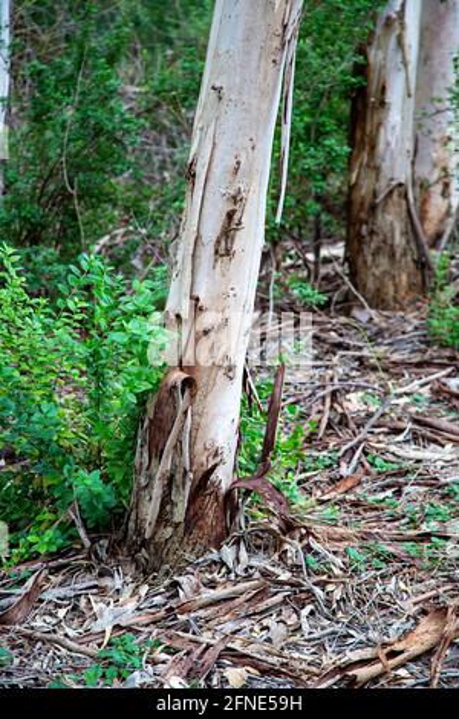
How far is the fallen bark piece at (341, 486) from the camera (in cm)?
494.9
